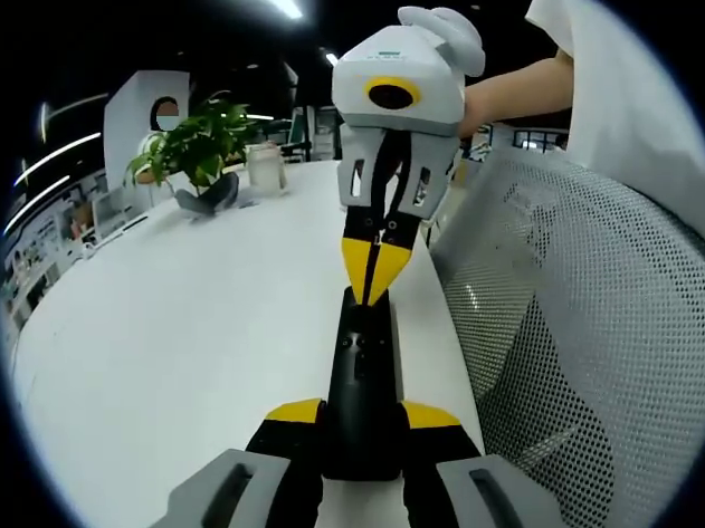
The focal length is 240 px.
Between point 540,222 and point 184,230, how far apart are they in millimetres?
589

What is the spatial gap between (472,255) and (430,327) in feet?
0.305

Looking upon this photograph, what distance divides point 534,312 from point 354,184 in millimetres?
155

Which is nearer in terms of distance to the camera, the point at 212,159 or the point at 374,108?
the point at 374,108

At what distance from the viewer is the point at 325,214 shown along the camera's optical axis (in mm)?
418

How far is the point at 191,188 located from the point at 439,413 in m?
0.686

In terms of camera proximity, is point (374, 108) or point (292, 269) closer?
point (374, 108)

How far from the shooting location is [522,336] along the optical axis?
0.420 feet

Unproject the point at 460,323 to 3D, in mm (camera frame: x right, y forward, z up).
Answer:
(96, 190, -52)

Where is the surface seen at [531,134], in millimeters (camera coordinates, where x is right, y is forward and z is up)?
(3783, 3481, 2989)

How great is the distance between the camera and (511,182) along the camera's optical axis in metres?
0.188

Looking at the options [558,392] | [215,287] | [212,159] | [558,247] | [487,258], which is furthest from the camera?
[212,159]

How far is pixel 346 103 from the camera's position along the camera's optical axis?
0.378 feet

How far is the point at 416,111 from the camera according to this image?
107 mm

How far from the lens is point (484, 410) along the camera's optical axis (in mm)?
124

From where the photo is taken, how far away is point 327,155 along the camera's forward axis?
5714mm

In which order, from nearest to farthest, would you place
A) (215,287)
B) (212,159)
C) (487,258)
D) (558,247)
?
(558,247), (487,258), (215,287), (212,159)

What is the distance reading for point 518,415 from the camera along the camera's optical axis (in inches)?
3.88

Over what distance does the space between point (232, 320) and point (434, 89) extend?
0.724ft

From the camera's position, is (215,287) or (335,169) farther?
(335,169)

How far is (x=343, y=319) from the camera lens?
0.163 metres

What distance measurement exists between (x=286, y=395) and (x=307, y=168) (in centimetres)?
118.0

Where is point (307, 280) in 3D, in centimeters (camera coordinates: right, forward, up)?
(-4.5, 23.6, -1.7)
